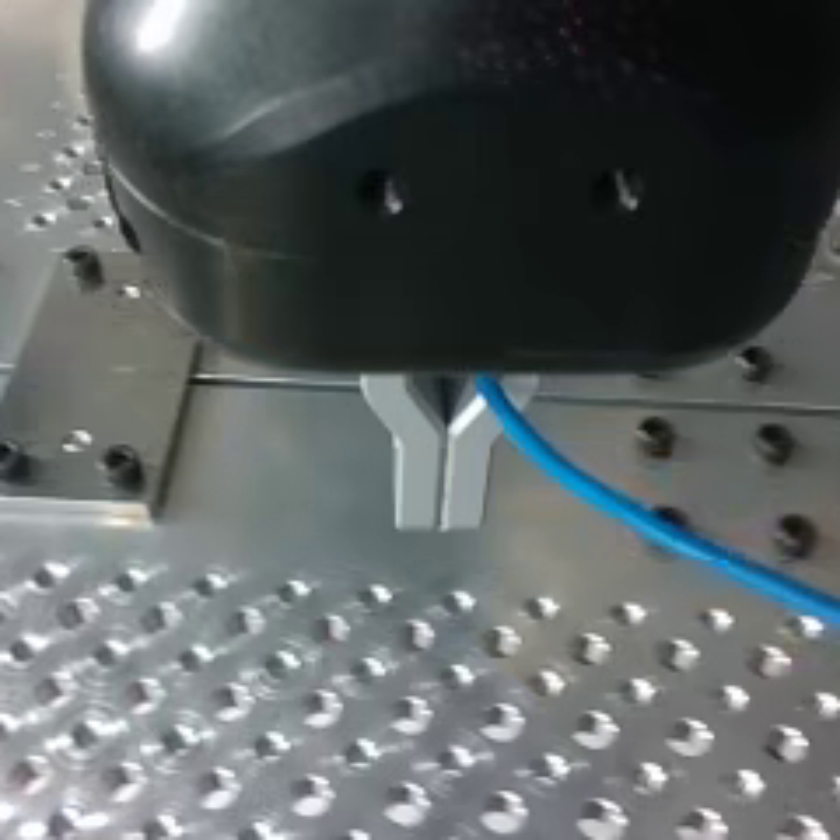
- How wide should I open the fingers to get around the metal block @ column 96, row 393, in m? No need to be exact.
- Side to side, the width of the metal block @ column 96, row 393 is about 0.05 meters.
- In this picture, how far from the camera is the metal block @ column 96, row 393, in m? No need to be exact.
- The depth of the metal block @ column 96, row 393 is 0.30 meters.
